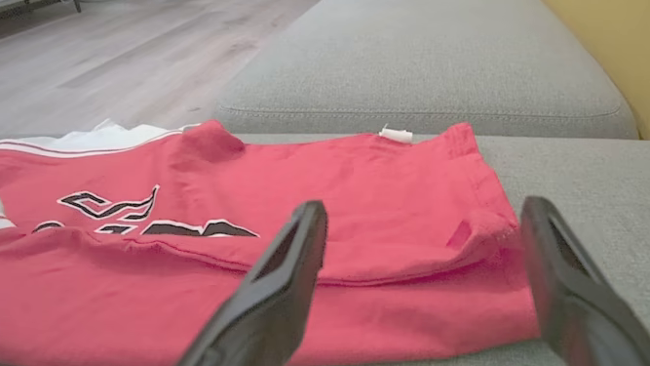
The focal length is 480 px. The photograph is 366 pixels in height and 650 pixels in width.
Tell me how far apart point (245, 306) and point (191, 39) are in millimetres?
2359

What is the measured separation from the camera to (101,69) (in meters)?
1.973

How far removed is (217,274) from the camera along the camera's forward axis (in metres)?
0.252

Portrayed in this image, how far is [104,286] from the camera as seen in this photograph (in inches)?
10.14

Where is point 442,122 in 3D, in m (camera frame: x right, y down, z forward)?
(0.139, -0.072, 0.554)

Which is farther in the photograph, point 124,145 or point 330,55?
point 330,55

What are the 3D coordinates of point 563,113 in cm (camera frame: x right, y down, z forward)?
(28.0, -8.2, 52.6)

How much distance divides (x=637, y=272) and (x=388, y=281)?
138 millimetres

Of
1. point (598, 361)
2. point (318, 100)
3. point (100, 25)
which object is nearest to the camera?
point (598, 361)

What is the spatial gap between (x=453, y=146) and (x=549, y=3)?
3.344ft

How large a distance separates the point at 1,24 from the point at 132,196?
9.990ft

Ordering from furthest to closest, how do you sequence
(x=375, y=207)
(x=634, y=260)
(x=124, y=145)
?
(x=124, y=145) > (x=375, y=207) > (x=634, y=260)

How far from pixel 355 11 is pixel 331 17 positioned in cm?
5.0

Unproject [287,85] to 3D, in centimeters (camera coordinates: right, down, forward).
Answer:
(-4.5, -12.4, 62.7)

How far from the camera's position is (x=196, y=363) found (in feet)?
0.238

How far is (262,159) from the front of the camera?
0.382m

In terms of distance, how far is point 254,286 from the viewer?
0.088m

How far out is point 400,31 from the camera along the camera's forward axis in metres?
0.739

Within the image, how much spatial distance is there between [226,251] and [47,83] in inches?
74.45

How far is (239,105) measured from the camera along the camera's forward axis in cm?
62.3

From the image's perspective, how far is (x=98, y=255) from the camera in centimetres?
27.0

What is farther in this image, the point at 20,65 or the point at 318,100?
the point at 20,65

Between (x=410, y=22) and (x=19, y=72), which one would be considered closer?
(x=410, y=22)
